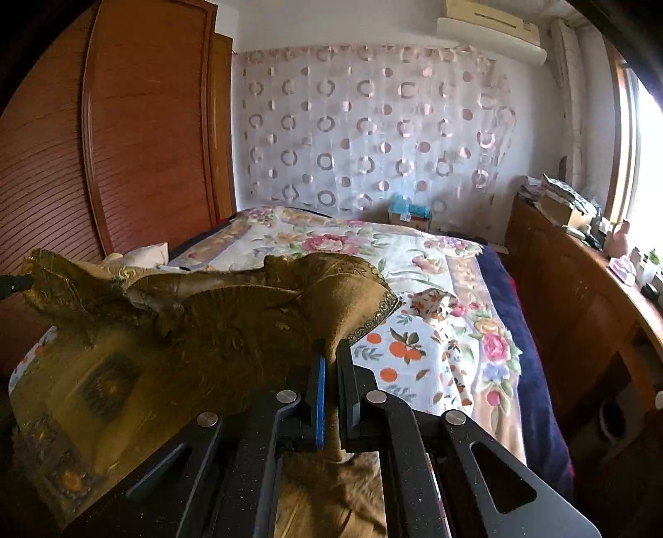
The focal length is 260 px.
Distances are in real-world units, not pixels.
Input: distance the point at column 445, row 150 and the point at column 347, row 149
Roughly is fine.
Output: 77 cm
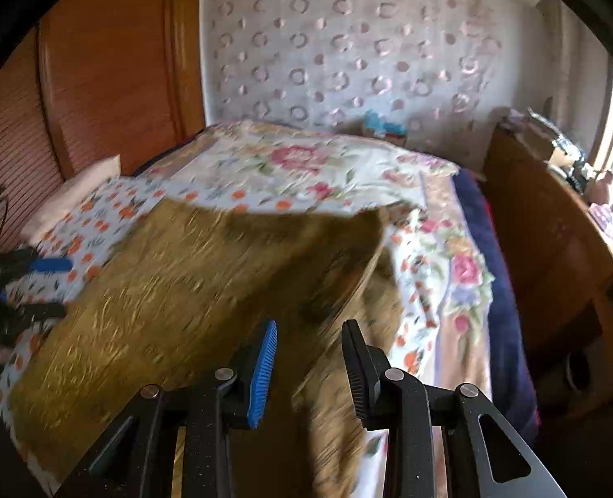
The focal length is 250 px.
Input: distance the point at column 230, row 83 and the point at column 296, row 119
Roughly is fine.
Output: 68 cm
